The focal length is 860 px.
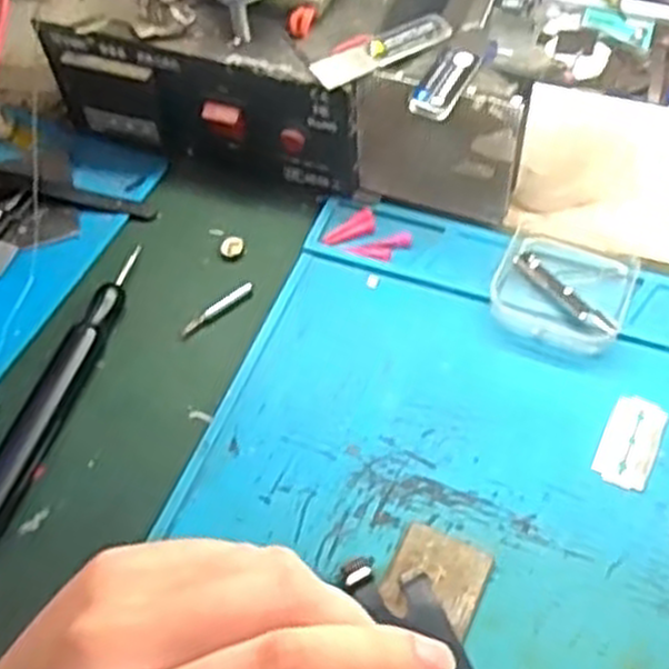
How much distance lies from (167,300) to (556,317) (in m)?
0.188

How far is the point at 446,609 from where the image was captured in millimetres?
338

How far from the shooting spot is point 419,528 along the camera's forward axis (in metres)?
0.356

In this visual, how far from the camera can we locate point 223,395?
0.405 m

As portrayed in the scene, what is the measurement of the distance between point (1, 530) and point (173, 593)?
0.161 m

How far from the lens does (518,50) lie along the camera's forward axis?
0.516m

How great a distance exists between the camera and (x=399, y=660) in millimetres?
228

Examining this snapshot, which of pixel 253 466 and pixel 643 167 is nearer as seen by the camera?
pixel 253 466

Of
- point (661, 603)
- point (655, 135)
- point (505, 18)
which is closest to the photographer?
point (661, 603)

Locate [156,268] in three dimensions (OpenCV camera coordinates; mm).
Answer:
(-87, -35, 441)

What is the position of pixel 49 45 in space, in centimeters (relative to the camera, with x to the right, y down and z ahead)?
(-13.9, -14.4, 43.0)

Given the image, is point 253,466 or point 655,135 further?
point 655,135

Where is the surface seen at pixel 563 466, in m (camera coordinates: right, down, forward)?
(0.099, 0.055, 0.367)

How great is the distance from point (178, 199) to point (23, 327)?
10.0 centimetres

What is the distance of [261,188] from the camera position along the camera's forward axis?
1.533 ft

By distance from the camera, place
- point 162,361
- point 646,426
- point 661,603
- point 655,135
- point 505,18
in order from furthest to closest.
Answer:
point 505,18 > point 655,135 > point 162,361 > point 646,426 > point 661,603

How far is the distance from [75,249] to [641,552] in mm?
305

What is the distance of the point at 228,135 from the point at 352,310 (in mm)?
114

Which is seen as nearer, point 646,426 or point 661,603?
point 661,603

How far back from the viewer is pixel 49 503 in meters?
0.383

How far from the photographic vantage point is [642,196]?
1.465 ft

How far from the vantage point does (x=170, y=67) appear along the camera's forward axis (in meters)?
0.414

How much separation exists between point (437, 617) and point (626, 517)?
0.087 meters
